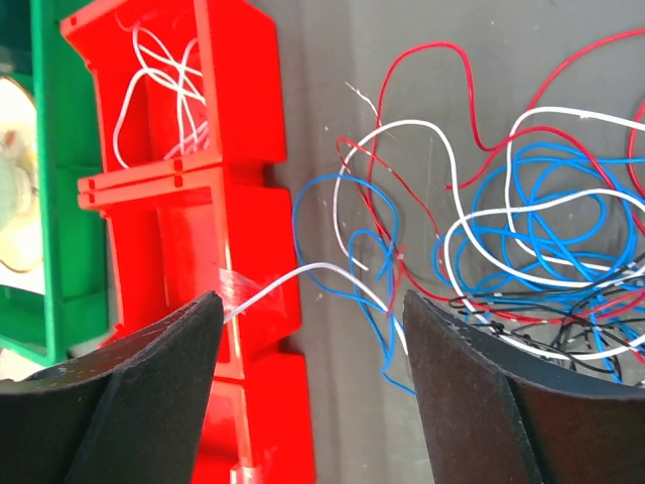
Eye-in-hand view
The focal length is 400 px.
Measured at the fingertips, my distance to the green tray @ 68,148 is 32.2 centimetres.
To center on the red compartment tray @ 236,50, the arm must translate left.
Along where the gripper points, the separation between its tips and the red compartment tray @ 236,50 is 15.8 centimetres.
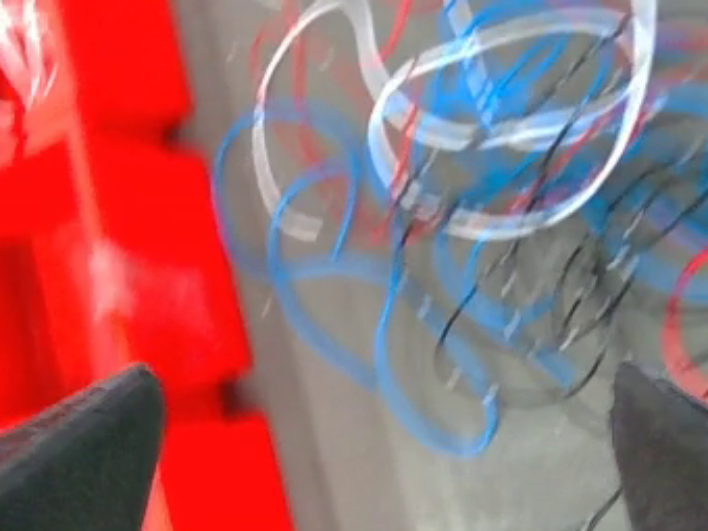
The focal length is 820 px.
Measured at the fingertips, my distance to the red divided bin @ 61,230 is 32.5 centimetres.
